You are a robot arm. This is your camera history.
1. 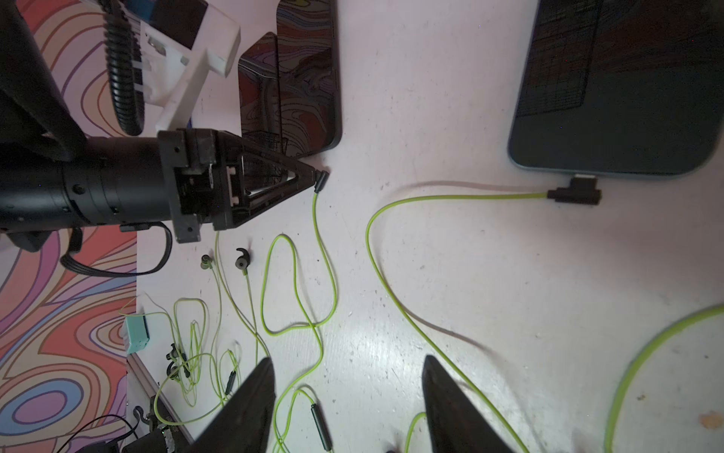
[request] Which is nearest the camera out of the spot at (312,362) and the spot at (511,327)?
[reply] The spot at (511,327).
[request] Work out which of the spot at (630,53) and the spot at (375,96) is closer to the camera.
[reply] The spot at (630,53).
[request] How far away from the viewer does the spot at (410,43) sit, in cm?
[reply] Around 18.3 centimetres.
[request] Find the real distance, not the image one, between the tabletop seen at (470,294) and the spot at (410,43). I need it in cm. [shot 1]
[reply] Around 16.8 centimetres.
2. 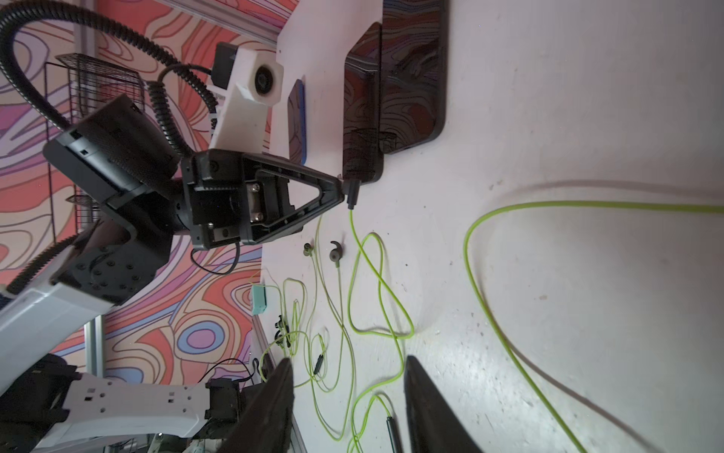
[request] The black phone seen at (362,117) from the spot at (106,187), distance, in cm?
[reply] Around 24.1 centimetres.
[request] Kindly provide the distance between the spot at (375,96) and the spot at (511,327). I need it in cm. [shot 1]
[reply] Around 17.8 centimetres.
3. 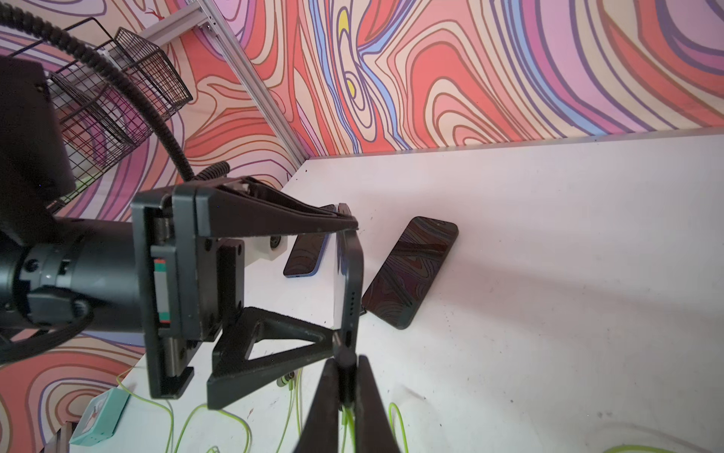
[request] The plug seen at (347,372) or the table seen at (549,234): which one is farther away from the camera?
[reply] The table.
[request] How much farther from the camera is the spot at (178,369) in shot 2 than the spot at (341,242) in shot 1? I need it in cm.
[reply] 49.6 centimetres.
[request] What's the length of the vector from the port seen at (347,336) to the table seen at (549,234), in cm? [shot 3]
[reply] Around 28.0 centimetres.
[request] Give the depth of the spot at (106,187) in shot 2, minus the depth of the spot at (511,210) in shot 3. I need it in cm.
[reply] -11.6 centimetres.
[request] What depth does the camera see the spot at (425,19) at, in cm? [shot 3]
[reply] Around 37.9 centimetres.
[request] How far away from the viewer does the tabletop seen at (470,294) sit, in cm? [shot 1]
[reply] Around 16.4 centimetres.
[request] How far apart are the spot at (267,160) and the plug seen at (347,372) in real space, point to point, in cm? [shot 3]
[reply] Around 69.9 centimetres.
